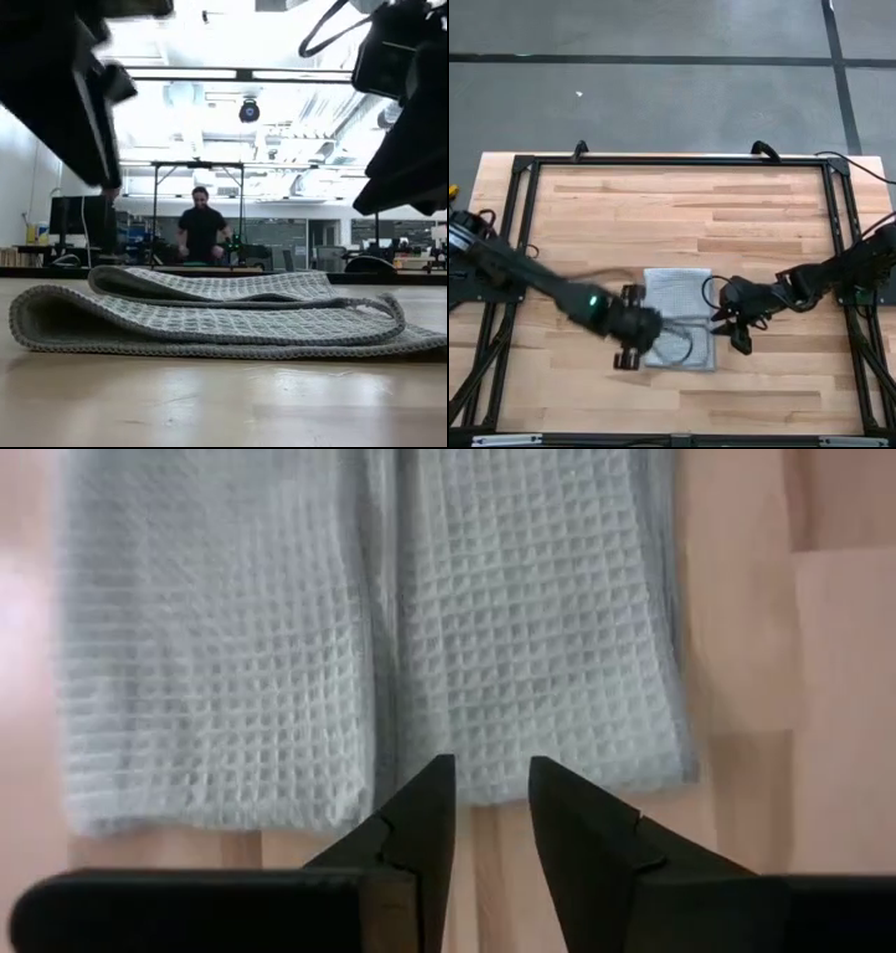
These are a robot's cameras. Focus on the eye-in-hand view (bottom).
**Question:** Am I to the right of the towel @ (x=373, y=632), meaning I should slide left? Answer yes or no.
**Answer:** Yes.

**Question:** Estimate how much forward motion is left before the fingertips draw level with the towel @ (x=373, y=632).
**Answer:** 0.085 m.

